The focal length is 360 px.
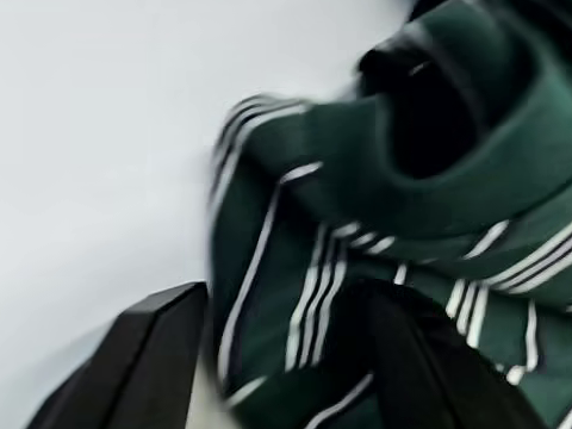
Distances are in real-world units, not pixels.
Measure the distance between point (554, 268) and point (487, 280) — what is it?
0.061 feet

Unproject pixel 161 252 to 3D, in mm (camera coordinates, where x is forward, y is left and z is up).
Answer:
(104, 35, -11)

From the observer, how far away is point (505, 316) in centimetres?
9.9

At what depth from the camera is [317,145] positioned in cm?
9.4

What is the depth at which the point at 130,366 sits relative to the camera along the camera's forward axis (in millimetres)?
60

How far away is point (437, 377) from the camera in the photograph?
5.7cm

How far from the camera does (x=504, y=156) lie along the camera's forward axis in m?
0.079

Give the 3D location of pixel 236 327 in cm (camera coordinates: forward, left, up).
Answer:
(9.3, 1.3, -3.0)

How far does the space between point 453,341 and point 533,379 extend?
0.184 feet

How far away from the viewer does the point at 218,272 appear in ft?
0.315

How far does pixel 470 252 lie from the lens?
91 millimetres

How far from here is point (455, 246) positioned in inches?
3.57

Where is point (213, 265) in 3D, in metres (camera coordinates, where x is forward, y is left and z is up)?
(0.097, 0.019, -0.014)

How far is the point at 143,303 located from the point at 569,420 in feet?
0.389

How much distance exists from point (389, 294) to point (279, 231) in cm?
3.5

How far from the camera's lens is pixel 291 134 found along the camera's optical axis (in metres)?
0.094

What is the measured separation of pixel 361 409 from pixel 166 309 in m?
0.051
